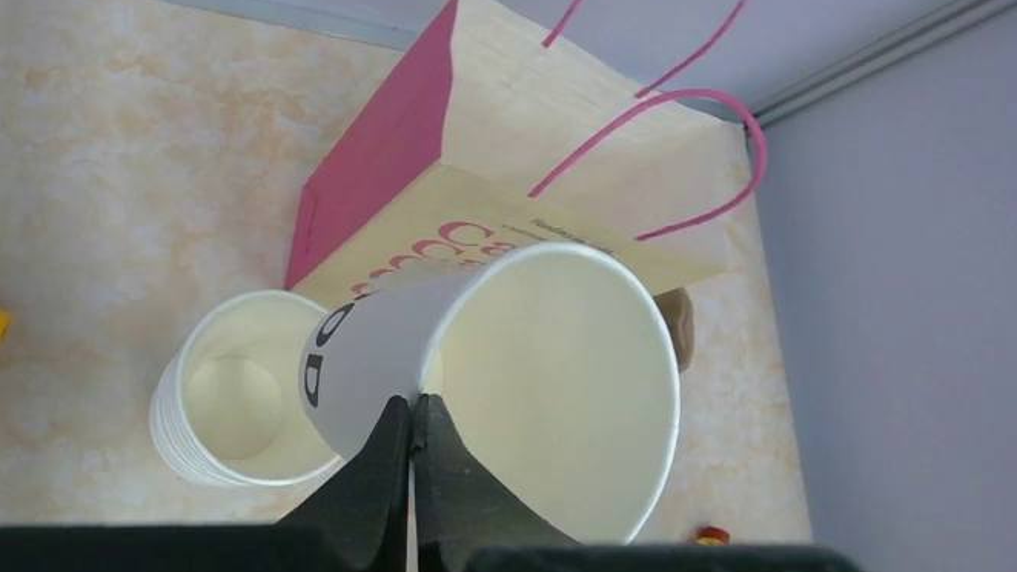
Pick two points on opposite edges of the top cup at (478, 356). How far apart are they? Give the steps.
Actual span: about 10.0 cm
Opposite edges: (340, 307), (676, 426)
Span in the image = sqrt((676 - 340)^2 + (426 - 307)^2) = 356 px
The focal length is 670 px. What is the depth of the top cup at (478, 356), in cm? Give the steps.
Distance = focal length * actual span / span in the image = 670 * 10.0 / 356 = 18.8 cm
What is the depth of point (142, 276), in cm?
51.8
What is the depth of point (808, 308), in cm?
88.3
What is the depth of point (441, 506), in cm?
8.4
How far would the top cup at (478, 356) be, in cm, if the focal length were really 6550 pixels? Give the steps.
Distance = focal length * actual span / span in the image = 6550 * 10.0 / 356 = 184.0 cm
